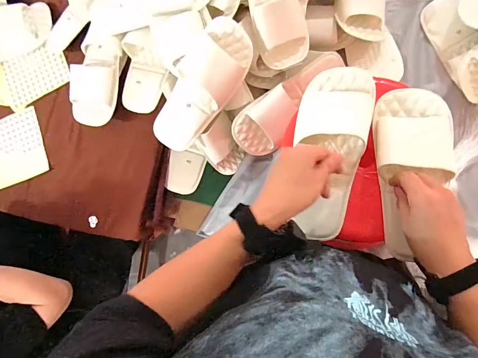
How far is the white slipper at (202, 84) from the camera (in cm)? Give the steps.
Opposite edges: (243, 28), (159, 141)
Actual size across the view ≈ 27.0 cm
Apparent size = √((243 - 159)² + (141 - 28)²) = 141 px
Focal length ≈ 330 px
Depth = focal length × actual size / apparent size = 330 × 27.0 / 141 = 63.2 cm
